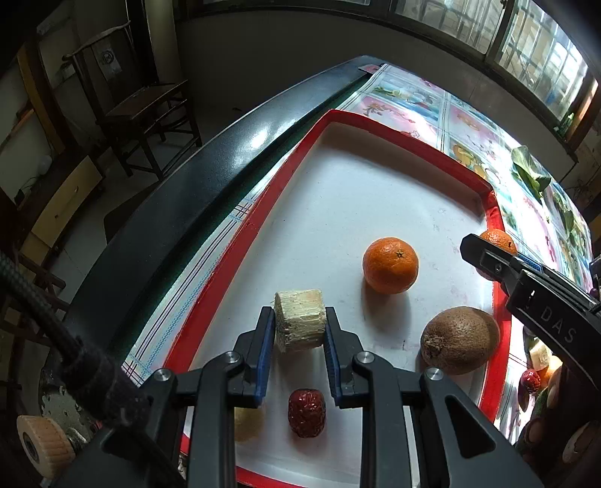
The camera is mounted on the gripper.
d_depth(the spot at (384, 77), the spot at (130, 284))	200 millimeters.
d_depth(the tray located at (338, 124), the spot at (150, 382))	148 millimeters.
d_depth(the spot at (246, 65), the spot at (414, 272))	941 millimeters.
